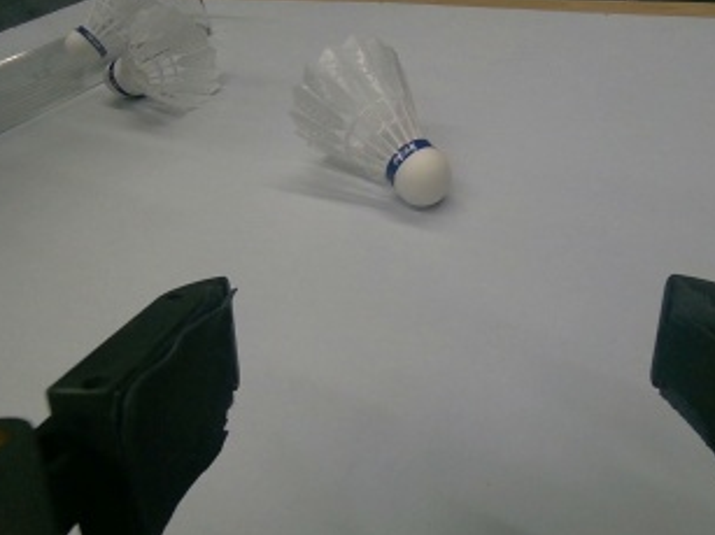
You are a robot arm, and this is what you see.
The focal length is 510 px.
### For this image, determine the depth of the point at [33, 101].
around 0.40 m

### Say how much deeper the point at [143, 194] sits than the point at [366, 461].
around 0.13 m

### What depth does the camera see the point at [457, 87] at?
around 0.31 m

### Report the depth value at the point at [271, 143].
around 0.30 m

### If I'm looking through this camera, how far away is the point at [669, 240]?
around 0.19 m

